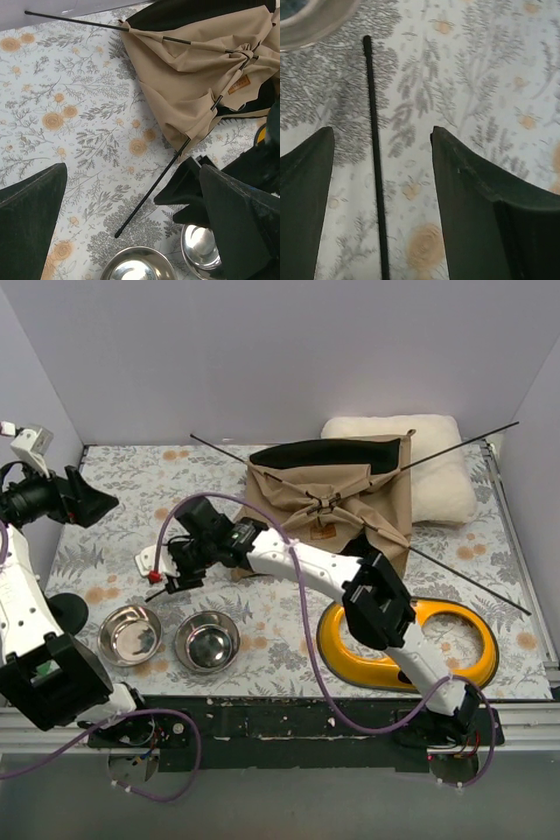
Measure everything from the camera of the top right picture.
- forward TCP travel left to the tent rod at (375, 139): 6 centimetres
